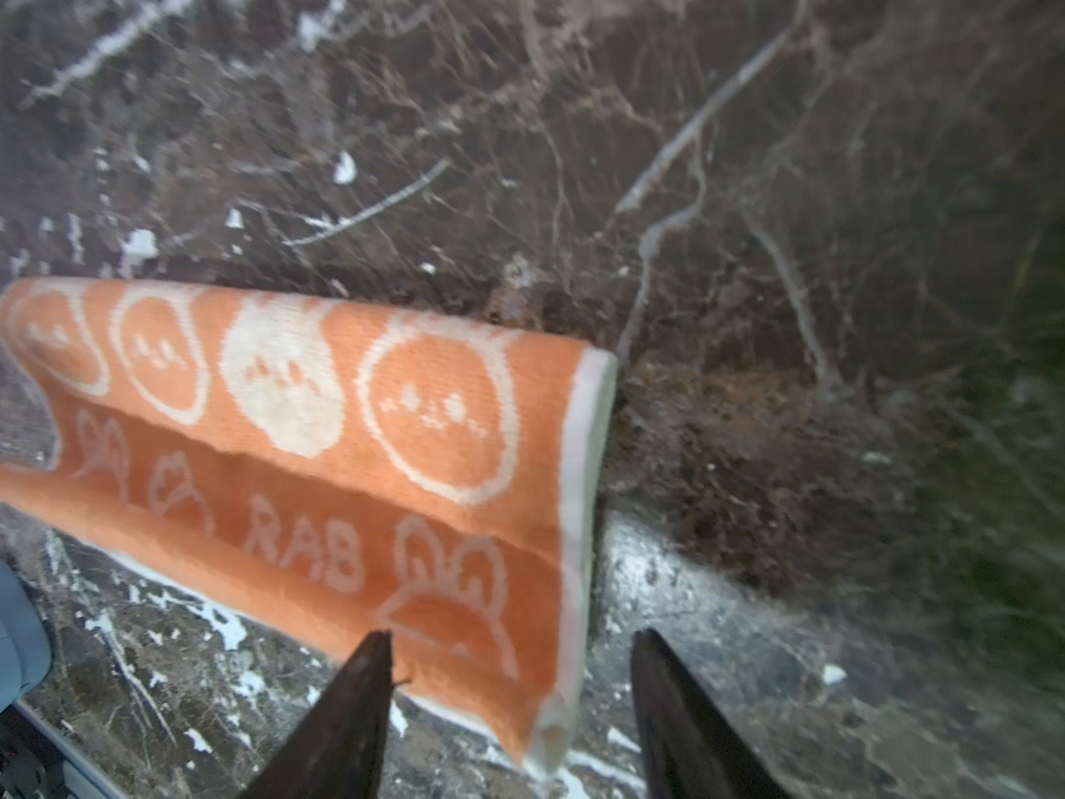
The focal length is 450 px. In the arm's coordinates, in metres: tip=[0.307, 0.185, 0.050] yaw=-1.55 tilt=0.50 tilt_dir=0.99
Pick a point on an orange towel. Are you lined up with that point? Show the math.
Orange towel: at (341, 461)
Spot straight below the gripper: (546, 586)
Error right in the picture ~ -0.067 m
Error up in the picture ~ 0.024 m
Picture right, in the arm's axes = (cos(yaw), sin(yaw)) = (cos(-1.55), sin(-1.55)) = (0.021, -1.000)
Picture up, in the arm's axes = (-sin(yaw), cos(yaw)) = (1.000, 0.021)
Move = error right * picture right + error up * picture up = -0.067 * (0.021, -1.000) + 0.024 * (1.000, 0.021) = (0.023, 0.068) m
Target = tip + move = (0.307, 0.185) + (0.023, 0.068) = (0.330, 0.253) m
Distance to move = sqrt(0.023**2 + 0.068**2) = 0.072 m
Lined up (within 0.02 m)? 0.072 >= 0.02, so no
